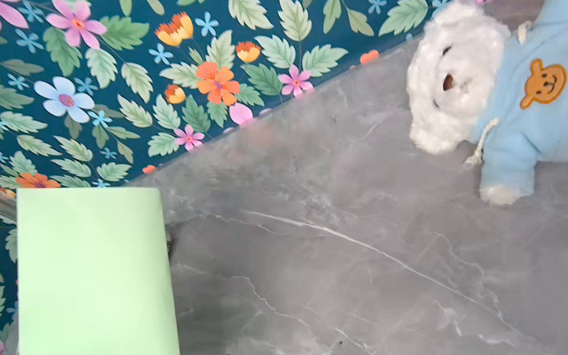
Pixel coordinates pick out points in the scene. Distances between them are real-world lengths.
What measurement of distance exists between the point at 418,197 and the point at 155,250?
28.8 centimetres

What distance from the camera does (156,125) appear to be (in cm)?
67.2

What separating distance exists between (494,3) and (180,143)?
573 millimetres

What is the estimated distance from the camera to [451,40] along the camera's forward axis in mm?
344

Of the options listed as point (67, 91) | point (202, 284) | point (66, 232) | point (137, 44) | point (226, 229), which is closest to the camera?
point (66, 232)

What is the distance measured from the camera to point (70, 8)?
20.86 inches

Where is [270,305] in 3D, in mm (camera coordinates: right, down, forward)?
(-14, 150, 408)

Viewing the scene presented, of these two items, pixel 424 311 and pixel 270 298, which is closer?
pixel 424 311

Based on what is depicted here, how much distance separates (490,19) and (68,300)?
1.415 ft

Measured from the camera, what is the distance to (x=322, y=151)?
506 millimetres

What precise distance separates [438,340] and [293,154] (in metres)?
0.320

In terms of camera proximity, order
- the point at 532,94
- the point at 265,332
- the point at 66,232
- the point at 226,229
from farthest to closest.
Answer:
the point at 226,229
the point at 265,332
the point at 532,94
the point at 66,232

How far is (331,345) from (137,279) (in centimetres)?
21.0

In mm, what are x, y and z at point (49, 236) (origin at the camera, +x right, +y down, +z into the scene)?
(-166, 40, 245)

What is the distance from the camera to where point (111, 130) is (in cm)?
68.5

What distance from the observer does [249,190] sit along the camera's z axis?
54.4cm

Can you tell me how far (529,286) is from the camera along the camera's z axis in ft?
0.932

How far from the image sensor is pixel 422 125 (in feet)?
1.305

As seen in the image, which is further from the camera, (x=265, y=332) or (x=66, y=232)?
(x=265, y=332)

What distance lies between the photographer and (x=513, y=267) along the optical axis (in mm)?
299

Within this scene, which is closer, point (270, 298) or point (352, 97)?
point (270, 298)

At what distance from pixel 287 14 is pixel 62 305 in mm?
449

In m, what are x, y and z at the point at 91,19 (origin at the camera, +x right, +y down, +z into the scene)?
(-0.284, -0.214, 0.542)
